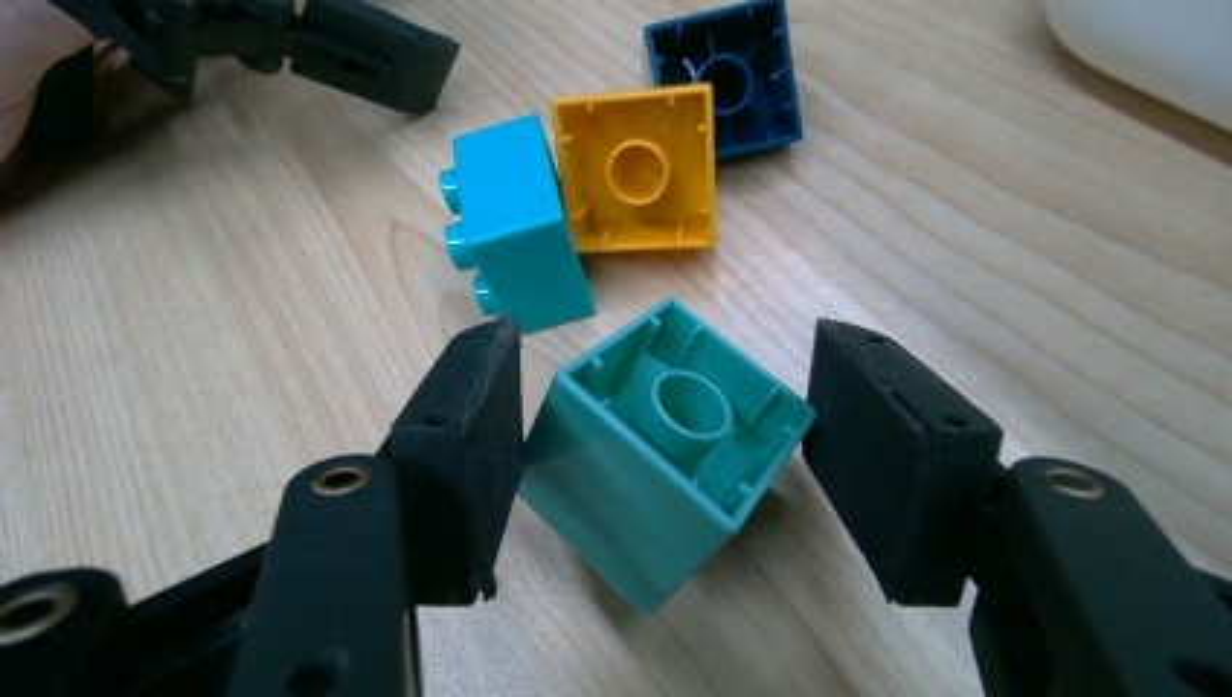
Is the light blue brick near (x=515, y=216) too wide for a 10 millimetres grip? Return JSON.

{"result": true}

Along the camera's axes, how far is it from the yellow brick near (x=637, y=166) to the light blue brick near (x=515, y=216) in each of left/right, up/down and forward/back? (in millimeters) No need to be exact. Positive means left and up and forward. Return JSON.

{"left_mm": 23, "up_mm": -14, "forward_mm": -16}

